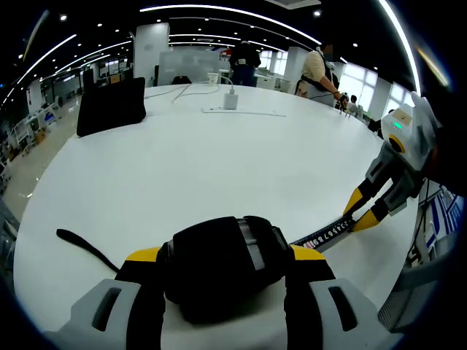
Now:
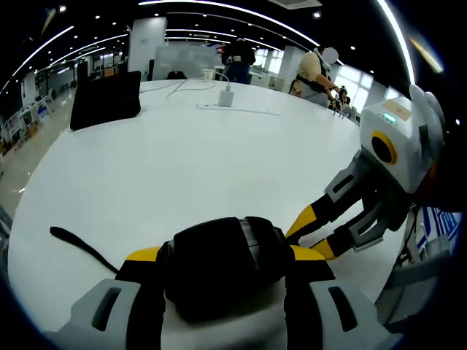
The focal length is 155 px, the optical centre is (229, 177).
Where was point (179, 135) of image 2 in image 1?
[185, 139]
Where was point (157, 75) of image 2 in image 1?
[163, 80]
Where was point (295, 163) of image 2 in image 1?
[301, 164]
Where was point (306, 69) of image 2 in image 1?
[310, 70]
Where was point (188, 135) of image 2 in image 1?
[193, 138]
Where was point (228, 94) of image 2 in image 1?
[233, 97]
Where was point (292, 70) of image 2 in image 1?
[297, 71]
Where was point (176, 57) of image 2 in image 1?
[181, 62]
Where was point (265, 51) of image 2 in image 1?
[270, 52]
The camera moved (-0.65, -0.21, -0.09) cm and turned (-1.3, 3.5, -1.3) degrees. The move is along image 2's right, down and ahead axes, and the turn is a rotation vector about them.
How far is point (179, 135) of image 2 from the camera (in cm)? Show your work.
In image 1: (185, 139)
Lens distortion: small
With the camera's turn undone = (185, 139) rotated by (1.3, -3.5, 1.3) degrees = (175, 133)
Parallax in x = 175 - 179 = -4 px, too small to triangulate
Depth by eye ≈ 28.9 cm
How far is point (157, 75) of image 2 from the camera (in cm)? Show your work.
In image 1: (163, 80)
Lens distortion: too large to triangulate
Depth by eye ≈ 79.7 cm
